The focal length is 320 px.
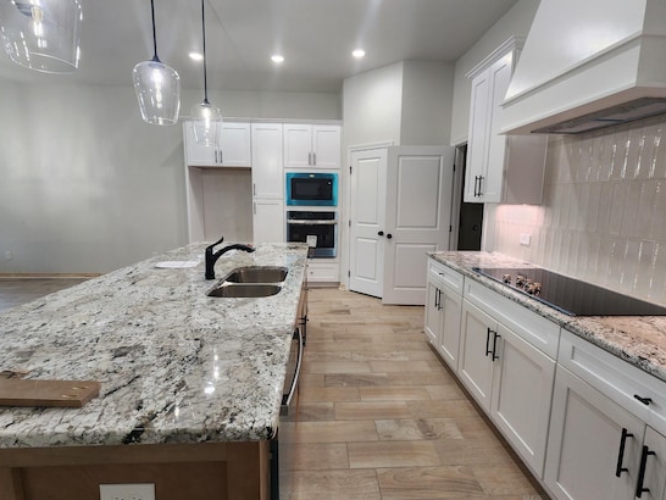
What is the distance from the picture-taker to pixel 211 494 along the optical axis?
732 millimetres

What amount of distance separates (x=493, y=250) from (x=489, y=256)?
27cm

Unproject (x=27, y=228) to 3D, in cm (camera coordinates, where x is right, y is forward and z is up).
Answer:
(-491, 512, 35)

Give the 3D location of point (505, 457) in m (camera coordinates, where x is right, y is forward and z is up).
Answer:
(0.96, 1.76, -1.15)

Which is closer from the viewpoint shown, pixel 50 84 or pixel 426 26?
pixel 426 26

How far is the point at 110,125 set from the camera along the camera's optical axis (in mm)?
4933

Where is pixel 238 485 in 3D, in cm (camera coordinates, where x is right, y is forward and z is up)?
(-21, 71, -52)

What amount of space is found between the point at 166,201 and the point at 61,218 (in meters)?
1.70

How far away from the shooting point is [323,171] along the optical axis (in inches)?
180

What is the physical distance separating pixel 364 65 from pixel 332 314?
3162 mm

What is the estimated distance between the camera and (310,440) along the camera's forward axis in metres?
1.87

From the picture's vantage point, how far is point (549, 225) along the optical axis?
225cm

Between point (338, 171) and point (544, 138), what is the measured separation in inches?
108

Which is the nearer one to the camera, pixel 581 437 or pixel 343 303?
pixel 581 437

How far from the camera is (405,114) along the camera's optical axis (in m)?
3.91

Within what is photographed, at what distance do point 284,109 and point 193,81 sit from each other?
1.36 m

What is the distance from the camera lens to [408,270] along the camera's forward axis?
13.3 ft

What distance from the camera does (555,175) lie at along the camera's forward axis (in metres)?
2.19

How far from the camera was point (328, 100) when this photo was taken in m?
4.96

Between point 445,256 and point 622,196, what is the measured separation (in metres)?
1.21

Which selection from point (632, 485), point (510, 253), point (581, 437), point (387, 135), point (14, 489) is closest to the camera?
point (14, 489)

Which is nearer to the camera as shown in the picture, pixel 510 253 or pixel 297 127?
pixel 510 253

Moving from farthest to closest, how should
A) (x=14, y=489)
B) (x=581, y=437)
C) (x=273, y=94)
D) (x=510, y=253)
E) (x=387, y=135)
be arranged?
(x=273, y=94) > (x=387, y=135) > (x=510, y=253) > (x=581, y=437) > (x=14, y=489)
